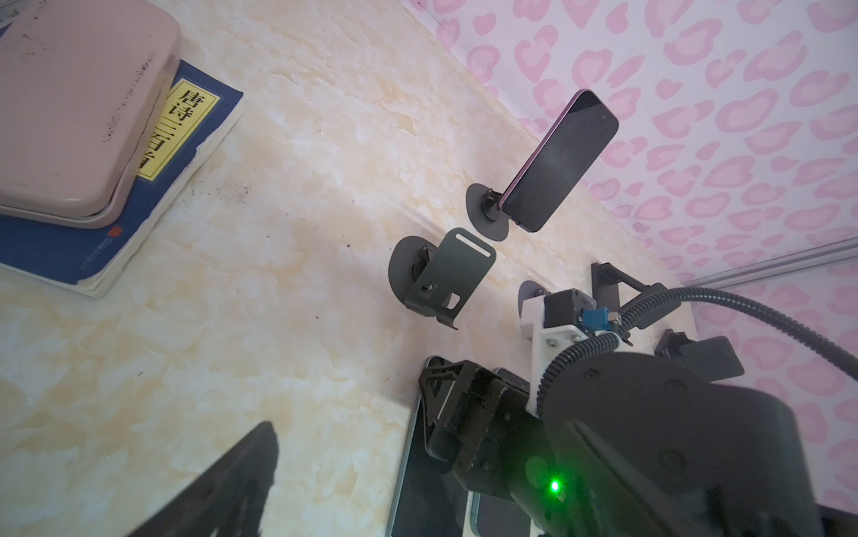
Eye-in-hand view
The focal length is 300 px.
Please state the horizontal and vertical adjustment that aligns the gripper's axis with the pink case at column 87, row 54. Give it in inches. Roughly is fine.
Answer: Left by 8 inches, then up by 5 inches
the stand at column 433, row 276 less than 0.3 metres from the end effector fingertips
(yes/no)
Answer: Yes
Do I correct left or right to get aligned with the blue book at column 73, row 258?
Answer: Left
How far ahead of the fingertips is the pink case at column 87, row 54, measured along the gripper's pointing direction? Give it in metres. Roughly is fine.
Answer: 0.17 metres
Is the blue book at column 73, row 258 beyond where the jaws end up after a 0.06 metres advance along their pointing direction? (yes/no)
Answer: Yes
